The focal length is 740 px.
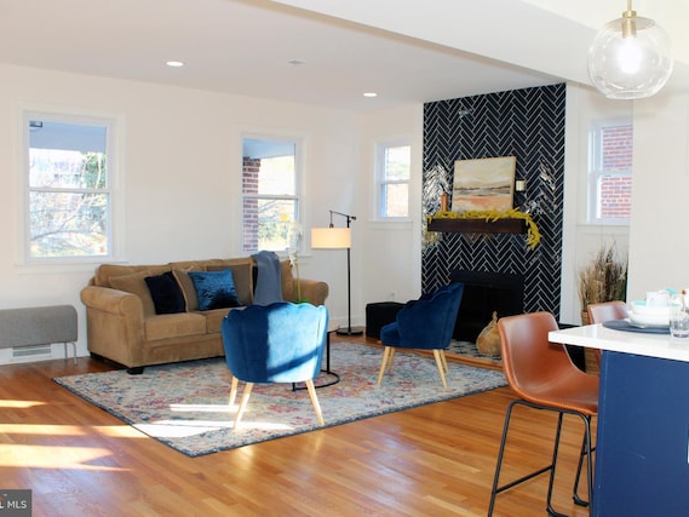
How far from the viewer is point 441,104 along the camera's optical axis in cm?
836

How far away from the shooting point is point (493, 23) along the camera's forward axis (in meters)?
3.78

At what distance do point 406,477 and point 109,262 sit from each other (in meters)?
4.42

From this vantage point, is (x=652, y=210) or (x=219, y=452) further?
(x=652, y=210)

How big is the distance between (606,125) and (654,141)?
966 mm

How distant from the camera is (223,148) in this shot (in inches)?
316

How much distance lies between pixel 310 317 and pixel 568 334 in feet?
7.08

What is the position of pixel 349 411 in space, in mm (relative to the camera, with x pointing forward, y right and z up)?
(5114, 33, -1056)

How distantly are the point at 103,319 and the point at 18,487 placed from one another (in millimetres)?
3021

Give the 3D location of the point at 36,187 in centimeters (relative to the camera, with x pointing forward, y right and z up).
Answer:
(685, -287, 67)

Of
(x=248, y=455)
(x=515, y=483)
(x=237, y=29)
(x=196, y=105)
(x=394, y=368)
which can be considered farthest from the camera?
(x=196, y=105)

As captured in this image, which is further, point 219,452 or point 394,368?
point 394,368

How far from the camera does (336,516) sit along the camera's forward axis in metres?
3.35

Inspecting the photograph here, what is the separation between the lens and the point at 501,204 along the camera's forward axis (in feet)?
25.3

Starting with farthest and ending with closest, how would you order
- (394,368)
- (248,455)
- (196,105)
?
1. (196,105)
2. (394,368)
3. (248,455)

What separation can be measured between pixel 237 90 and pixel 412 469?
4993mm

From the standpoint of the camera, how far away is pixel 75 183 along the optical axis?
7.10 m

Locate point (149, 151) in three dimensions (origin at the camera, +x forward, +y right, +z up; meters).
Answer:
(7.43, -1.97, 1.08)

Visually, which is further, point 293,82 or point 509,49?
point 293,82

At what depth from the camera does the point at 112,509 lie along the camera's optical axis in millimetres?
3385

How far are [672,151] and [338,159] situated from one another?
4127mm

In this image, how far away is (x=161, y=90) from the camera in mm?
7501

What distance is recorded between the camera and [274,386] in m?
5.79
